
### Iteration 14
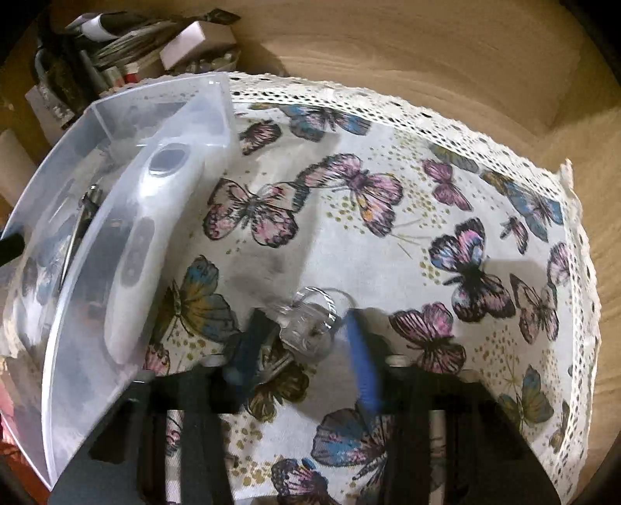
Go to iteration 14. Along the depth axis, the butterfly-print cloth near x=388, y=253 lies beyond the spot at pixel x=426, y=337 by 0.02 m.
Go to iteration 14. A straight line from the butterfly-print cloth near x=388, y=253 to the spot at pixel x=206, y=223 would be 0.12 m long.

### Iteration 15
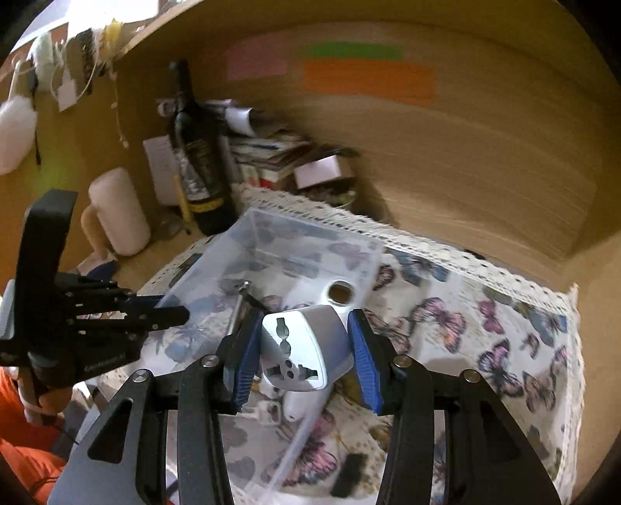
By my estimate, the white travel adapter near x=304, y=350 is 0.10 m from the camera.
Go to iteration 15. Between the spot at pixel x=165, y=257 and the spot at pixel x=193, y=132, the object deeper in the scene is the spot at pixel x=165, y=257.
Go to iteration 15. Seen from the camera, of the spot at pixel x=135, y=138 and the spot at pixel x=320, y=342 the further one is the spot at pixel x=135, y=138.
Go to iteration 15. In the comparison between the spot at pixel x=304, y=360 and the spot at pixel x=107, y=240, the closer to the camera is the spot at pixel x=304, y=360.
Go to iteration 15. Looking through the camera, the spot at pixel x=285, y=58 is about 0.30 m away.
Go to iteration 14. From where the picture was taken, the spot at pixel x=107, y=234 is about 0.11 m away.
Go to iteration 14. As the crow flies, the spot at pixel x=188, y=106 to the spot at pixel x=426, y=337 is 0.21 m.
